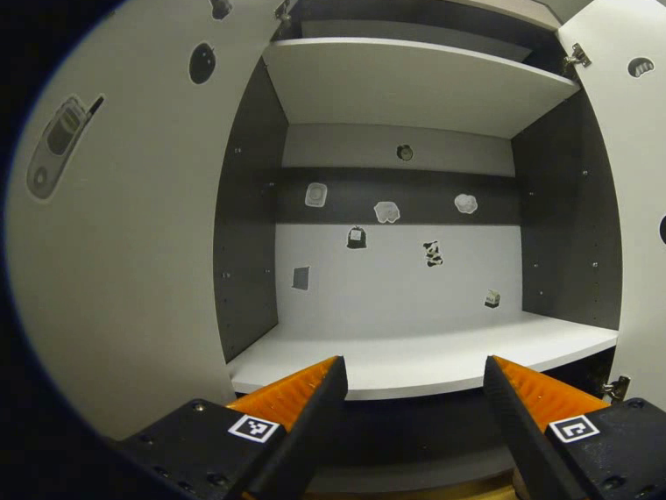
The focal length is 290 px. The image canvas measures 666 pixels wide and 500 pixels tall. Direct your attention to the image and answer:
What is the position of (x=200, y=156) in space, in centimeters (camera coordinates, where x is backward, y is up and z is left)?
(-19.3, 7.8, 11.0)

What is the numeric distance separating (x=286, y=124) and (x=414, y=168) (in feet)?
0.896

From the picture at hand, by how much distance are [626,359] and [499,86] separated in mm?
484

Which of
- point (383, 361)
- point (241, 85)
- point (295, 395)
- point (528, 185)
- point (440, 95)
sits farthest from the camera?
point (528, 185)

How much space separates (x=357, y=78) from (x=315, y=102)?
10.2 cm

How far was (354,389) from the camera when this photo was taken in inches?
8.60

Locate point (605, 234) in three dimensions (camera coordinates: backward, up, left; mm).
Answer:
(-231, 18, -343)

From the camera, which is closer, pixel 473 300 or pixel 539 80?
pixel 539 80

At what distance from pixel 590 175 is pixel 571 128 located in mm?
100

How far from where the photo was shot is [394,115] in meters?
0.455

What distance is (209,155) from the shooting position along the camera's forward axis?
20.9cm

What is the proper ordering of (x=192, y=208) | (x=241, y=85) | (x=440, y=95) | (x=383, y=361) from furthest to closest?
(x=440, y=95) > (x=383, y=361) > (x=241, y=85) > (x=192, y=208)

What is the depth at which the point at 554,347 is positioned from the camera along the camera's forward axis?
23.1 centimetres

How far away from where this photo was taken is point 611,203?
21.6cm

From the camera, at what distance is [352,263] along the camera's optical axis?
1.630 ft

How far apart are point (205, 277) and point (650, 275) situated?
1.448 feet

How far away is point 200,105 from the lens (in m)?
0.174

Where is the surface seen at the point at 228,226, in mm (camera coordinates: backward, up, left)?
(-306, 28, 121)

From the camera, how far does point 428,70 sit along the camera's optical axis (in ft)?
1.005

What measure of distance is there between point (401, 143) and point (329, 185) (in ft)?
0.544

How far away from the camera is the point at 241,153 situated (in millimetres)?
318

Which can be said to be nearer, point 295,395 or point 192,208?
point 295,395
